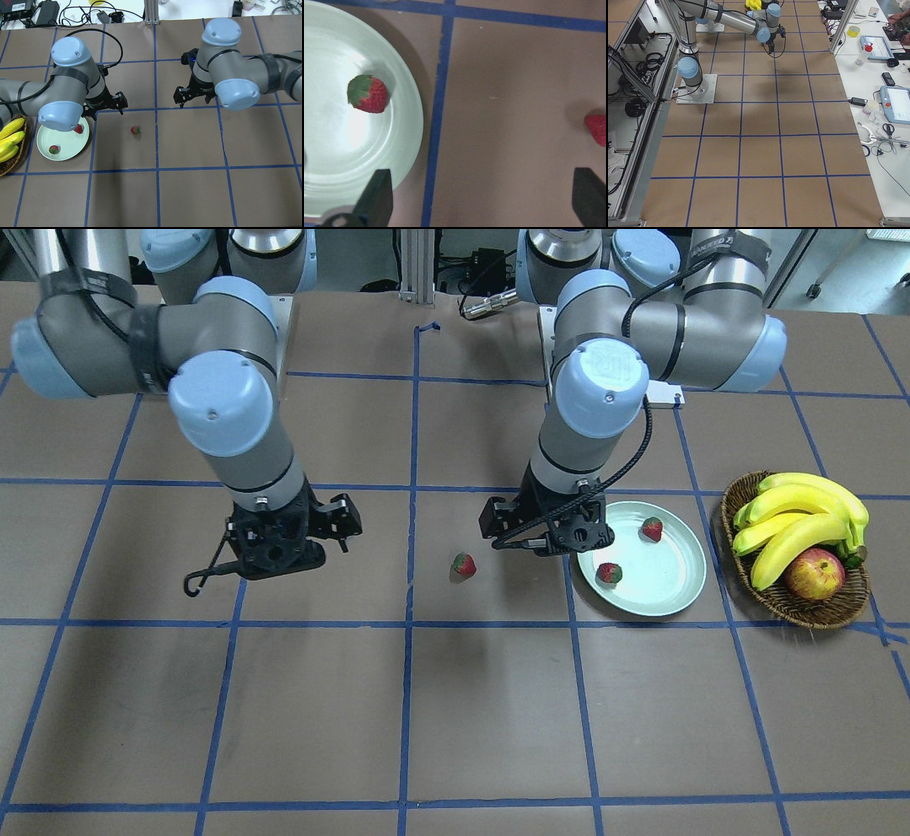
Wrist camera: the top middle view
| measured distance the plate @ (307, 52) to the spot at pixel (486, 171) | 0.199 metres |
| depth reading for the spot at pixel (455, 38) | 0.259 metres |
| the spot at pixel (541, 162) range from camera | 0.305 metres |
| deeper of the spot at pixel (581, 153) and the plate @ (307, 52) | the spot at pixel (581, 153) |
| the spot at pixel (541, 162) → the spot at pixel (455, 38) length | 0.151 metres |
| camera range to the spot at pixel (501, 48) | 0.262 metres |
